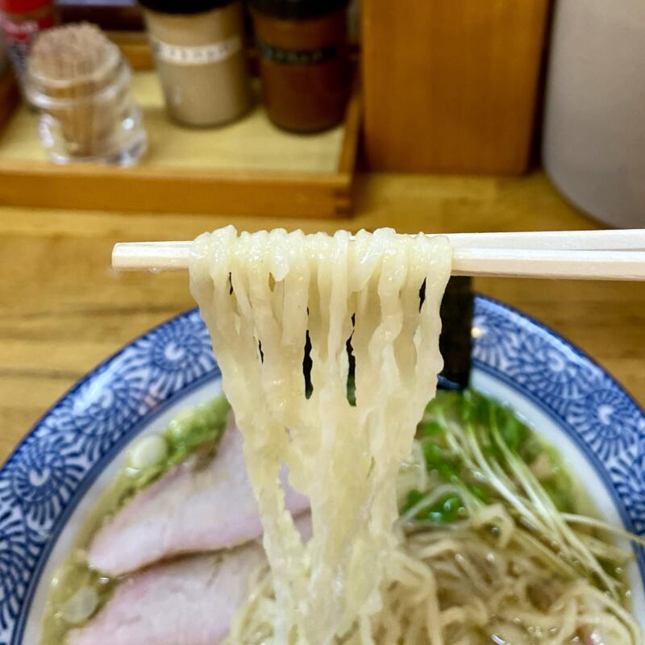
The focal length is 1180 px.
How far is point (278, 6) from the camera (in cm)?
47.9
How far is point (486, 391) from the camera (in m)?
0.433
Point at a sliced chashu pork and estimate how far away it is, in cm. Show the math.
Position in the image: (185, 513)
Edges: (89, 559), (284, 476)
Apparent size = sqrt((284 - 89)^2 + (559 - 476)^2) = 212 px
Actual size ≈ 7.5 cm
Distance = focal length * actual size / apparent size = 1180 * 7.5 / 212 = 41.7 cm
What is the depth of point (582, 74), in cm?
45.8
